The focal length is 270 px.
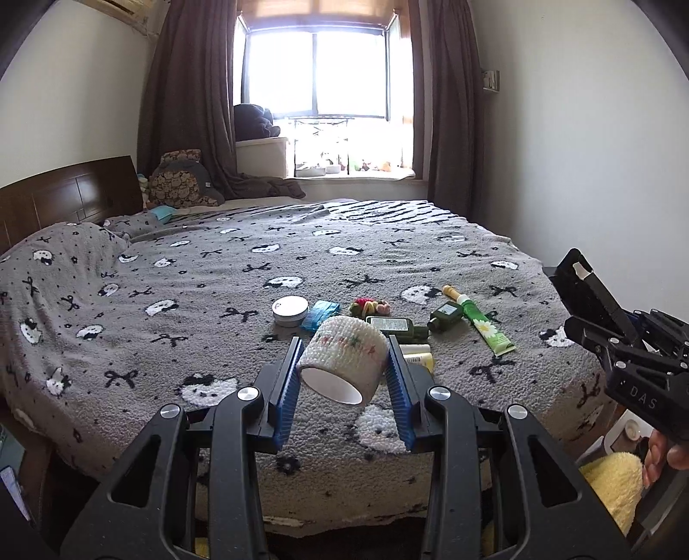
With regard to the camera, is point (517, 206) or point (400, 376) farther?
point (517, 206)

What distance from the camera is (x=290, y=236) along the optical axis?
909mm

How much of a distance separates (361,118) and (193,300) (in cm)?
235.6

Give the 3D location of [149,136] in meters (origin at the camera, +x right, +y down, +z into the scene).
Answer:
(-1.414, -1.012, 1.320)

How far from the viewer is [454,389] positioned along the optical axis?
316 millimetres

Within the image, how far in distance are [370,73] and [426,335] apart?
2678mm

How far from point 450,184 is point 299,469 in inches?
75.33

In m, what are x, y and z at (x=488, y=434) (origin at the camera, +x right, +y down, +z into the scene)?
(0.043, 0.048, 0.061)

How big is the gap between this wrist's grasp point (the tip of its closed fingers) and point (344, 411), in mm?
214

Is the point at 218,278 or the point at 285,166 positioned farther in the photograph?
the point at 285,166

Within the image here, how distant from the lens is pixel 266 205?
58.52 inches

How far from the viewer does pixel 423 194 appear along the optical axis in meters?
1.879

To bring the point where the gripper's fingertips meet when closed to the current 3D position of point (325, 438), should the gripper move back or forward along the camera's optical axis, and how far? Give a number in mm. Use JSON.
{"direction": "forward", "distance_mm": 137}

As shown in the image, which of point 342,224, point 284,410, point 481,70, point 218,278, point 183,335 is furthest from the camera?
point 481,70

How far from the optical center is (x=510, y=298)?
53.3 centimetres

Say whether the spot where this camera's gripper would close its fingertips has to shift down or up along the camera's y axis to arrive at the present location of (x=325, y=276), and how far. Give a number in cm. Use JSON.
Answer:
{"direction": "up", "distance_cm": 3.7}

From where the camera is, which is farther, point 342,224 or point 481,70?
point 481,70

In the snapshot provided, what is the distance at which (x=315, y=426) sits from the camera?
0.281 metres

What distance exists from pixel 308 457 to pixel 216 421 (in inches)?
9.76

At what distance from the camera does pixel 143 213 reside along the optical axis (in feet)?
3.575

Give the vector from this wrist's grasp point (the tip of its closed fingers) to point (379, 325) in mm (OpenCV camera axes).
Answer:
(55, 43, 289)

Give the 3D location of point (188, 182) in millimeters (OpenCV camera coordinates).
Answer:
(-1037, -629, 1454)

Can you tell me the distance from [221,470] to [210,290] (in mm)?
620

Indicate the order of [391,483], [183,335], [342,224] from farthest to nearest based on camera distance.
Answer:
[342,224]
[183,335]
[391,483]

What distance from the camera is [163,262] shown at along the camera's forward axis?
2.410ft

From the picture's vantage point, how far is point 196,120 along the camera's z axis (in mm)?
1355

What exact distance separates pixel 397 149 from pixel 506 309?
206.9 centimetres
